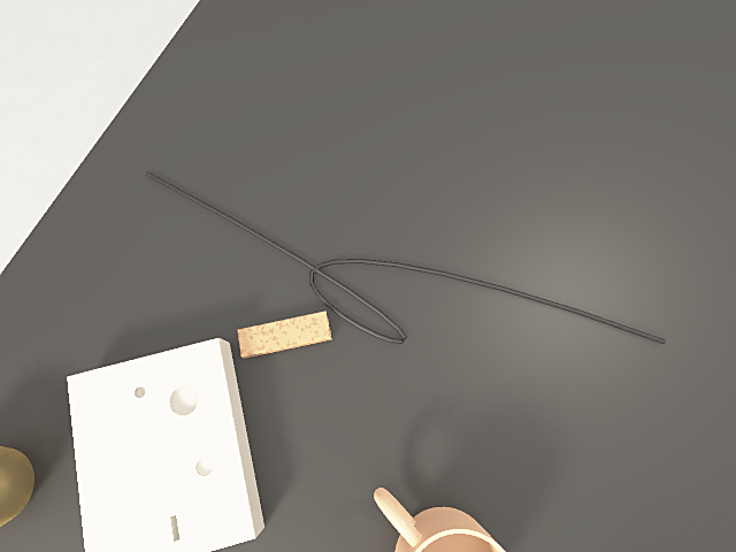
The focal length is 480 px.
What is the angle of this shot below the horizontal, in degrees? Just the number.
75
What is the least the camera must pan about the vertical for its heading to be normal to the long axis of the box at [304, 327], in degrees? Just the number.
12
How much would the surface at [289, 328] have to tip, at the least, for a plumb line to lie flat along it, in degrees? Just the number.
90
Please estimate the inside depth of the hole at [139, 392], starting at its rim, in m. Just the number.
0.005
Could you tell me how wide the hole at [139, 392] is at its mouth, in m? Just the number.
0.009
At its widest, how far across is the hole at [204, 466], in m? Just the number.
0.013
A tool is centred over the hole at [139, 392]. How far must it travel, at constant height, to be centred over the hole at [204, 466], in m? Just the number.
0.078
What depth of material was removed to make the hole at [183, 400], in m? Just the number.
0.007
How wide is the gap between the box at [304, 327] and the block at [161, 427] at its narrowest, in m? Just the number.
0.010
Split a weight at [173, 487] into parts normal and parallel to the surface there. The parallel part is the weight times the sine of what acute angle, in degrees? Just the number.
0
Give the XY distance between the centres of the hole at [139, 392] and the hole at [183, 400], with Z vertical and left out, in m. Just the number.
0.036
